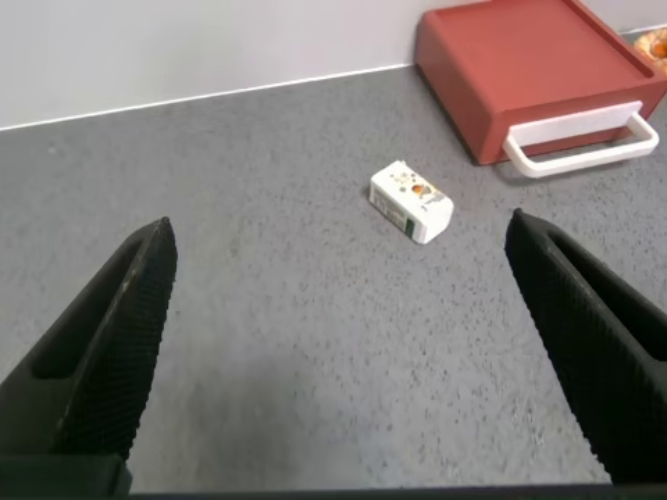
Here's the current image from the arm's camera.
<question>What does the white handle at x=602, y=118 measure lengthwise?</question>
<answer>155 mm.</answer>
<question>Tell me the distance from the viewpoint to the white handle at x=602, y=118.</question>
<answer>478 mm.</answer>
